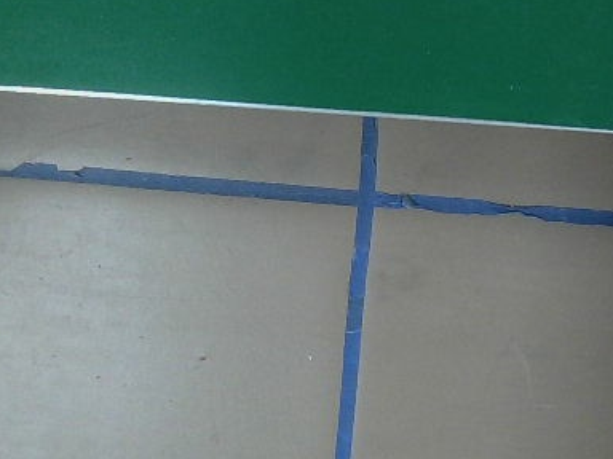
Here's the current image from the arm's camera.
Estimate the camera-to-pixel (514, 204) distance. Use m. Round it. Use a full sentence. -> The camera is separated from pixel (514, 204) by 0.44 metres.
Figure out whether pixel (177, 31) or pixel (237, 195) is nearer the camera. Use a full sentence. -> Of pixel (237, 195) and pixel (177, 31), the lower depth value goes to pixel (177, 31).
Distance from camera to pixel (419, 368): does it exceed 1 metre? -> no
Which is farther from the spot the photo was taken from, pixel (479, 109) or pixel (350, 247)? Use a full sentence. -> From the camera's viewpoint, the farther of pixel (479, 109) and pixel (350, 247) is pixel (350, 247).
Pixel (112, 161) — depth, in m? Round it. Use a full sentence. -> Along the camera's viewing axis, pixel (112, 161) is 0.46 metres out.
